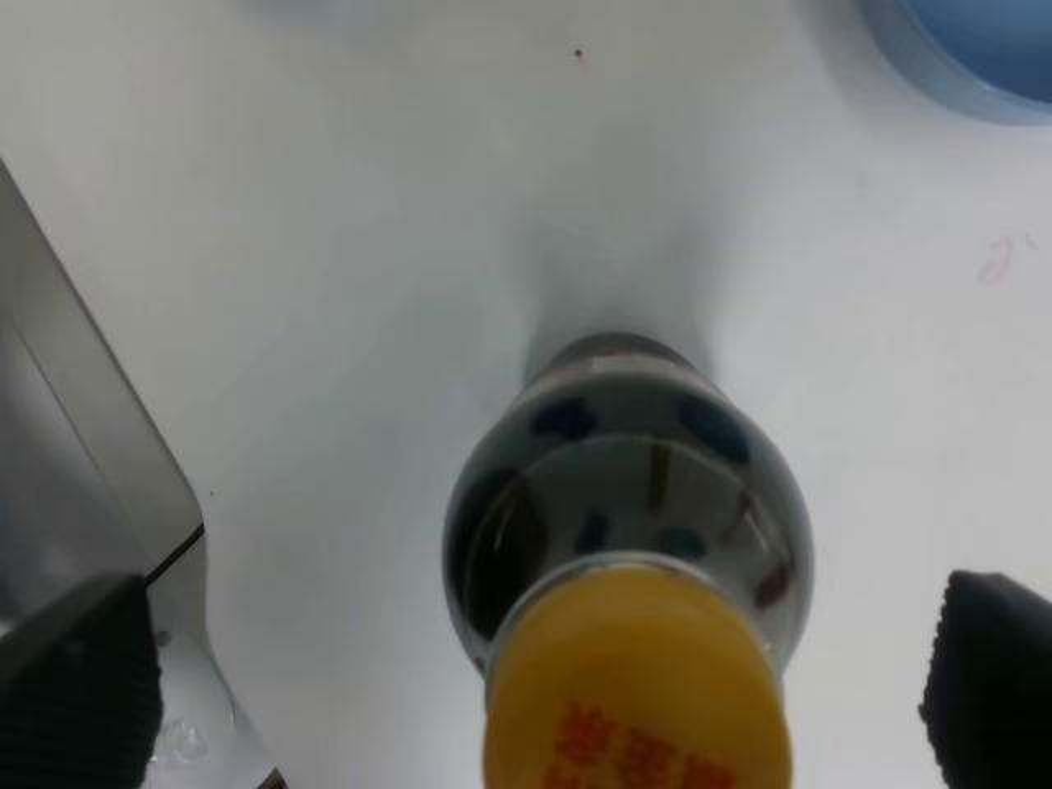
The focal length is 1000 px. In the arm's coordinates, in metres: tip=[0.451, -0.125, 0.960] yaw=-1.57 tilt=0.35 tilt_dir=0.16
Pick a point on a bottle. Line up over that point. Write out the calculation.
Bottle: at (633, 493)
Going straight down, the gripper lands at: (550, 644)
Offset right in the picture ≈ 0.012 m
Offset up in the picture ≈ 0.015 m
Picture right, in the arm's axes = (cos(yaw), sin(yaw)) = (cos(-1.57), sin(-1.57)) = (0.001, -1.000)
Picture up, in the arm's axes = (-sin(yaw), cos(yaw)) = (1.000, 0.001)
Move = offset right × picture right + offset up × picture up = 0.012 × (0.001, -1.000) + 0.015 × (1.000, 0.001) = (0.015, -0.012) m
Target = tip + move = (0.451, -0.125) + (0.015, -0.012) = (0.466, -0.137) m
Distance to move = √(0.015² + (-0.012)²) = 0.019 m
Lined up already (within 0.02 m)? 0.019 < 0.02, so yes
